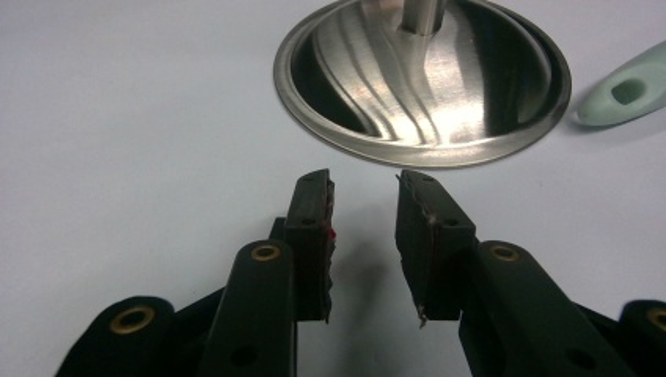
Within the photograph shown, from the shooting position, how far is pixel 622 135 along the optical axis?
144 mm

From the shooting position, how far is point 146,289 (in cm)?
11.5

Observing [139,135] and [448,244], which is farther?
[139,135]

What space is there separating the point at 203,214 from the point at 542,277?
0.369 ft

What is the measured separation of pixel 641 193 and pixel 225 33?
218 mm

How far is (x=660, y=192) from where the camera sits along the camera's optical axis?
12.7cm

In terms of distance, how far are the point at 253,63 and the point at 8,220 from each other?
0.420 ft

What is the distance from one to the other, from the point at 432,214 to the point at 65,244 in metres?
0.133

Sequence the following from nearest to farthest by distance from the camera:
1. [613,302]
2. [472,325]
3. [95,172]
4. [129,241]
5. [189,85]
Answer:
[472,325], [613,302], [129,241], [95,172], [189,85]

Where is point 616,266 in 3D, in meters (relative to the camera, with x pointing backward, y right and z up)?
(-0.112, 0.094, -0.025)

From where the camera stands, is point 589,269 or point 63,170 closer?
point 589,269

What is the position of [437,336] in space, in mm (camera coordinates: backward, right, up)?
(-102, 31, -44)

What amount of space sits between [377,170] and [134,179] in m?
0.102

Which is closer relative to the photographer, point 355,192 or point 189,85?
point 355,192

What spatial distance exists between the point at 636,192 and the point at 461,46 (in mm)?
98

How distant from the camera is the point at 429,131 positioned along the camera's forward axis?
145mm

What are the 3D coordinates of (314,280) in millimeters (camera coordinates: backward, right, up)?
(-74, -4, -20)

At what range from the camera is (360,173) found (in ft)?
0.457

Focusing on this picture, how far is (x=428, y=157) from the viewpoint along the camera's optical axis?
0.455 ft

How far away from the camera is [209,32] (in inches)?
8.13

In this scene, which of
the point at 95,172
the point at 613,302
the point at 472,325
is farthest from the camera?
the point at 95,172

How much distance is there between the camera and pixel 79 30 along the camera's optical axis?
0.707 ft

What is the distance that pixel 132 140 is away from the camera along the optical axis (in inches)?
6.15
